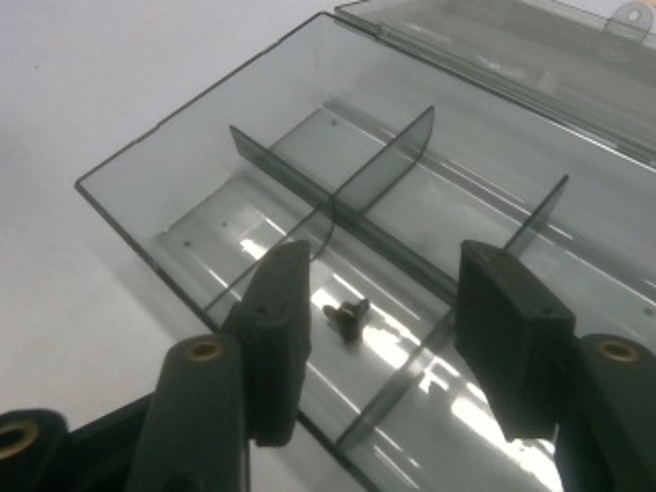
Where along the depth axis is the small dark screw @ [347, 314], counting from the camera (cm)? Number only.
15.7
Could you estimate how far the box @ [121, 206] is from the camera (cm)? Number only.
17.1
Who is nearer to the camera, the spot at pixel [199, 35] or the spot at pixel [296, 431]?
spot at pixel [296, 431]
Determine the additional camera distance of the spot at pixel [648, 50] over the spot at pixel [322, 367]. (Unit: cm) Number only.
6.5
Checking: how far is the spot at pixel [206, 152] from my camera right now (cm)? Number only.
18.9
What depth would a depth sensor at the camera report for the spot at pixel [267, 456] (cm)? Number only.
14.4
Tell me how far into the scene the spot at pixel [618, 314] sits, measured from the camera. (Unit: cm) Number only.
15.1
